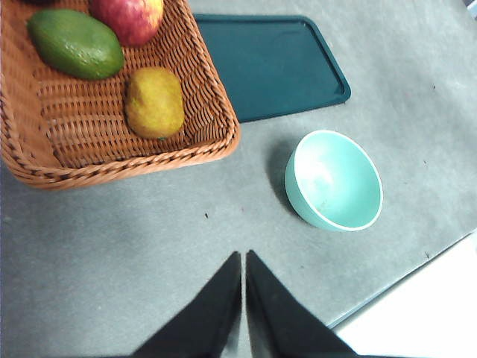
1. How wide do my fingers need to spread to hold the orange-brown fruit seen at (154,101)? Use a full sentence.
Side to side, the width of the orange-brown fruit seen at (154,101) is about 5.4 cm.
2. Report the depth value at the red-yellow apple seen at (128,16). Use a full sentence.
The distance from the camera to the red-yellow apple seen at (128,16) is 32.9 cm.
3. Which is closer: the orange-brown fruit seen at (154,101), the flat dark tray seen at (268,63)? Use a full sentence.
Looking at the orange-brown fruit seen at (154,101) and the flat dark tray seen at (268,63), what sits nearer the lens is the orange-brown fruit.
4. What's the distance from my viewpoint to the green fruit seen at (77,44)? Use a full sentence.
Measured from the camera, the green fruit seen at (77,44) is 30.0 cm away.
